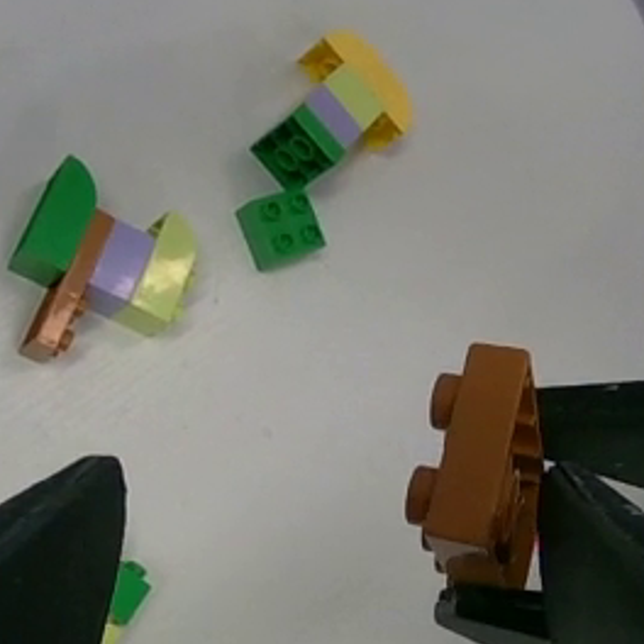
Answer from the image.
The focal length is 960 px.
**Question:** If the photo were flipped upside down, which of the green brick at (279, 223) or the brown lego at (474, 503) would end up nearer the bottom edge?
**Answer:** the green brick

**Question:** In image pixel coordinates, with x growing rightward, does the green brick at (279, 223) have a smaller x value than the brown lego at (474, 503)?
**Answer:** yes

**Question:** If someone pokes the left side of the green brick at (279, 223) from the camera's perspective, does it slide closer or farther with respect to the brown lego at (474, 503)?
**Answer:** closer

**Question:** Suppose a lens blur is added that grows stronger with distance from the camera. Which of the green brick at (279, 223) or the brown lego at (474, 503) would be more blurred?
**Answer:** the green brick

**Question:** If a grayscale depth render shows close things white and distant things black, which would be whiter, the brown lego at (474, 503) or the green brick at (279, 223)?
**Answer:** the brown lego

